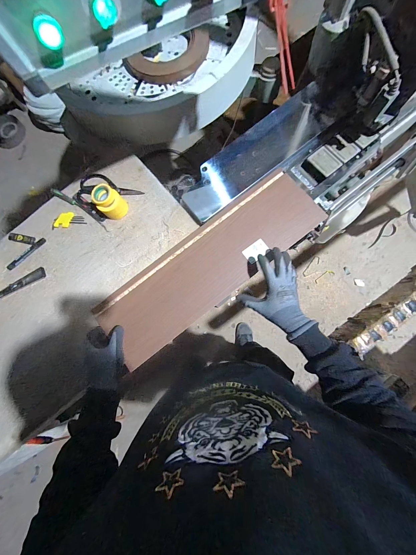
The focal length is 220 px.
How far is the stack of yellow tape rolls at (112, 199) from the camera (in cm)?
59.8
